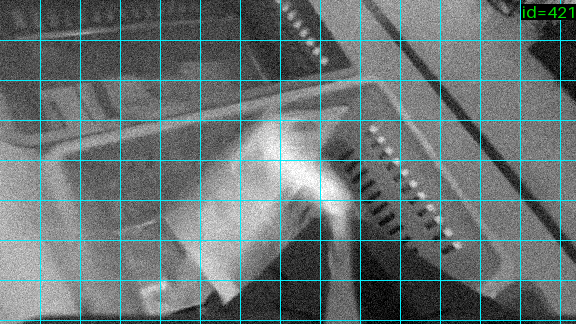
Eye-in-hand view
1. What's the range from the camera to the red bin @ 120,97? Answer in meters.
It's about 0.210 m away.
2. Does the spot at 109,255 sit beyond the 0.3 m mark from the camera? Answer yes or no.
No.
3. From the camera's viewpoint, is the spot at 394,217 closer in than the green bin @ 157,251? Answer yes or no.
No.
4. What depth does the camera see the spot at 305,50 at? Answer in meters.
Looks like 0.221 m.
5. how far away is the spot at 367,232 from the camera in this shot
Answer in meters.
Depth: 0.095 m.
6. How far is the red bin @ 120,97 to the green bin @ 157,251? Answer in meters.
Around 0.086 m.
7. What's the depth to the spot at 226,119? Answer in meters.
Around 0.159 m.
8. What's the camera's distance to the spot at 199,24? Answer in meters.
Somewhere near 0.252 m.
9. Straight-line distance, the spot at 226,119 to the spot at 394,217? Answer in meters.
My estimate is 0.104 m.
